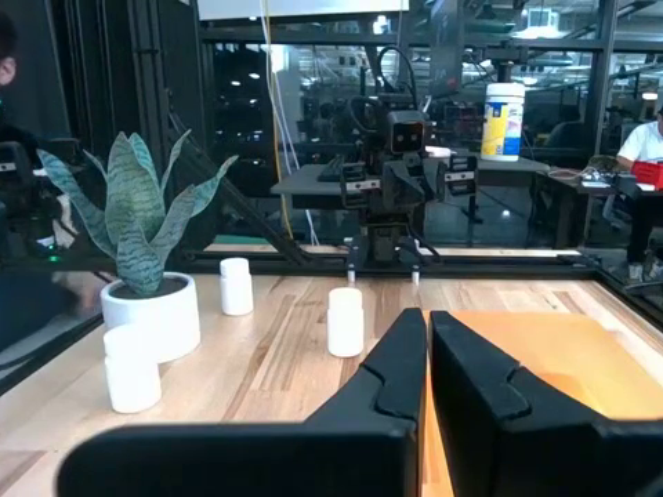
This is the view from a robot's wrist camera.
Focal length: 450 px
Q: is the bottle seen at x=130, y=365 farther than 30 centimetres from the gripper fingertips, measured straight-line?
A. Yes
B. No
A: A. Yes
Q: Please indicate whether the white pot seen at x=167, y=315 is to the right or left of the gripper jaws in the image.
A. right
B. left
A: B. left
